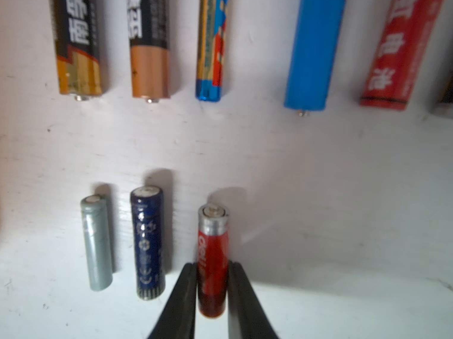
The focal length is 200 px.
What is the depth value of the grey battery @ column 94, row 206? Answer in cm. 9 centimeters
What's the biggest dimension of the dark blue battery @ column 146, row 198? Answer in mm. 49 millimeters
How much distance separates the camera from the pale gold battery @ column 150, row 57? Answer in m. 0.07 meters
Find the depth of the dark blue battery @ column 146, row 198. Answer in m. 0.08 meters
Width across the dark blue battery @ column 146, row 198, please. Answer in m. 0.01 meters
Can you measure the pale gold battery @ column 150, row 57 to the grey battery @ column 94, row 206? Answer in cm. 6 centimeters
